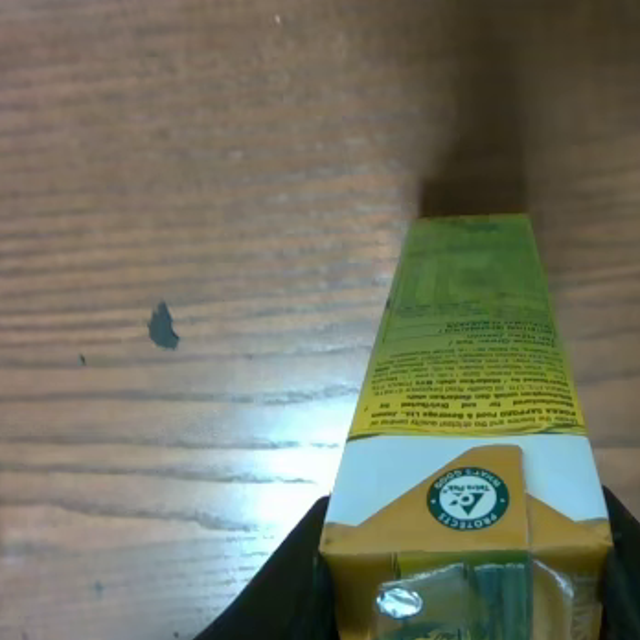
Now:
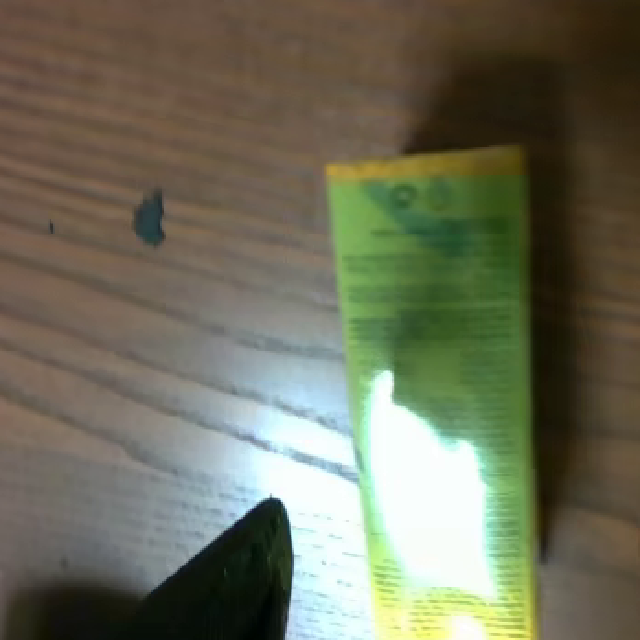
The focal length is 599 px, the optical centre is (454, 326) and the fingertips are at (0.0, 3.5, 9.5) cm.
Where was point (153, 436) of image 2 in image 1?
[219, 504]
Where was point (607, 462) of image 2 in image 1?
[595, 403]
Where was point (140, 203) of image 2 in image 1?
[150, 317]
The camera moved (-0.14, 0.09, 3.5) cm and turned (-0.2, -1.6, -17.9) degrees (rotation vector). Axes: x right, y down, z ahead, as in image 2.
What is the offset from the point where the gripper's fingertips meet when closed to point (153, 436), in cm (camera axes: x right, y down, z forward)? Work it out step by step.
Match in image 1: (219, 504)
Lens distortion: small
With the camera's turn undone = (219, 504) rotated by (0.2, 1.6, 17.9) degrees = (196, 422)
Parallax in x = 196 - 153 = 43 px
Pixels from centre = 196 - 454 = -258 px
Depth = (focal length * move right - pixels from centre * move ahead) / parallax = (599 * (-0.14) - (-258) * 3.5) / 43 = (-83.86 - (-903)) / 43 = 819.14 / 43 = 19.0 cm
Right of the camera = (x - centre x) * depth / focal length = (153 - 454) * 19.0 / 599 = -9.5 cm
Down from the camera = (y - centre y) * depth / focal length = (436 - 326) * 19.0 / 599 = 3.5 cm
Offset = (right, down, depth) - fingertips = (-9.5, 3.5, 19.0) - (0.0, 3.5, 9.5) = (-9.5, 0.0, 9.5) cm
Between the fingers? no
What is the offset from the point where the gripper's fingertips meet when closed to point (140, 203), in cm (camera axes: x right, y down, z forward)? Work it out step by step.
Match in image 1: (150, 317)
Lens distortion: small
With the camera's turn undone = (150, 317) rotated by (0.2, 1.6, 17.9) degrees = (188, 226)
Parallax in x = 188 - 140 = 48 px
Pixels from centre = 188 - 454 = -266 px
Depth = (focal length * move right - pixels from centre * move ahead) / parallax = (599 * (-0.14) - (-266) * 3.5) / 48 = (-83.86 - (-931)) / 48 = 847.14 / 48 = 17.6 cm
Right of the camera = (x - centre x) * depth / focal length = (140 - 454) * 17.6 / 599 = -9.2 cm
Down from the camera = (y - centre y) * depth / focal length = (203 - 326) * 17.6 / 599 = -3.6 cm
Offset = (right, down, depth) - fingertips = (-9.2, -3.6, 17.6) - (0.0, 3.5, 9.5) = (-9.2, -7.1, 8.1) cm
Between the fingers? no
